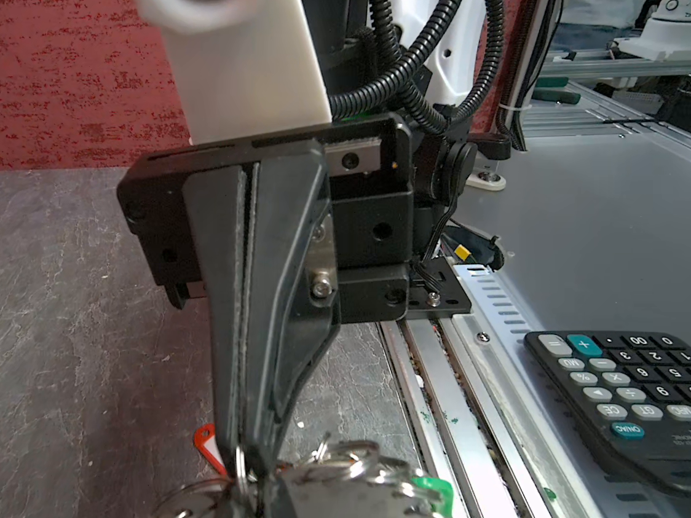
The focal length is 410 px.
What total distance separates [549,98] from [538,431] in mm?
779

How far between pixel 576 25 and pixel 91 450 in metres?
1.316

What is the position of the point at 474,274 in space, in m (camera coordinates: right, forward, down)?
(0.122, 0.458, 0.015)

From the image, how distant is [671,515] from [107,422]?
0.360m

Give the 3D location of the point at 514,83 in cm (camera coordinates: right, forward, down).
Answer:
(24.6, 71.6, -25.3)

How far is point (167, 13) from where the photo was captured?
0.331 feet

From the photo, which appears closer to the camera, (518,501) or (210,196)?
(210,196)

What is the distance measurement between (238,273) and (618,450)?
274 mm

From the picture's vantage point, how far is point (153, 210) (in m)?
0.134

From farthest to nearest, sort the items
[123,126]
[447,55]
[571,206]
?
[123,126] → [571,206] → [447,55]

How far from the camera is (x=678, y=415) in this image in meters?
0.312

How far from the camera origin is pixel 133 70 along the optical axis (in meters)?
0.593

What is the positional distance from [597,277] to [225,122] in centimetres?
43.8

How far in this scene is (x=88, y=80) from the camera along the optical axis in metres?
0.585

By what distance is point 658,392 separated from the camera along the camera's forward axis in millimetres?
329

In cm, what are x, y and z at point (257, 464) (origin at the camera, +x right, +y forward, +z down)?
(-1.9, 8.7, 4.1)

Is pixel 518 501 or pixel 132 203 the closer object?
pixel 132 203

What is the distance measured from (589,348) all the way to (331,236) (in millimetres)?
299

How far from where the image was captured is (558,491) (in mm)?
289

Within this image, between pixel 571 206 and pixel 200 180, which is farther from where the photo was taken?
pixel 571 206

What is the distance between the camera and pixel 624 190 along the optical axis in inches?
24.97

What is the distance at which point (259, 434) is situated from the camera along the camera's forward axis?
8.6 centimetres

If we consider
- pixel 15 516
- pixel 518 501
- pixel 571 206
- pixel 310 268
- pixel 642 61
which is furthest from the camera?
pixel 642 61
